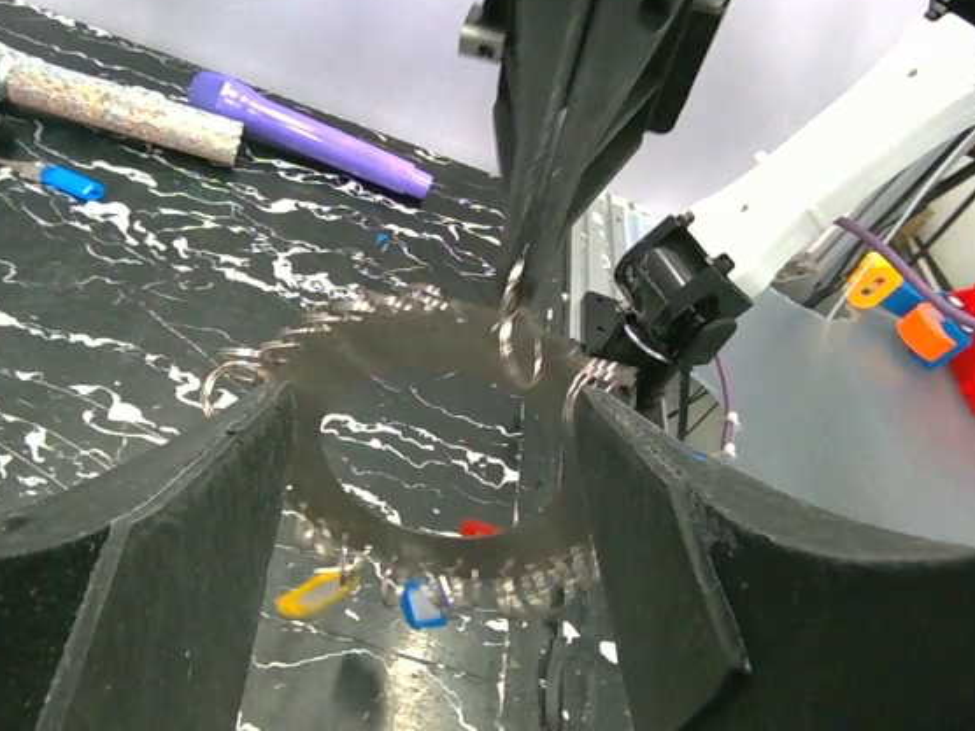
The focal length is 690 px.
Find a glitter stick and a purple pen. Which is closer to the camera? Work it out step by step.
Glitter stick: at (86, 86), depth ≈ 56.3 cm
Purple pen: at (306, 127), depth ≈ 63.4 cm
Depths: 56.3 < 63.4
Answer: glitter stick
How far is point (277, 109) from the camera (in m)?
0.63
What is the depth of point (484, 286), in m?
0.61
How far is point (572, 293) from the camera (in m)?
0.65
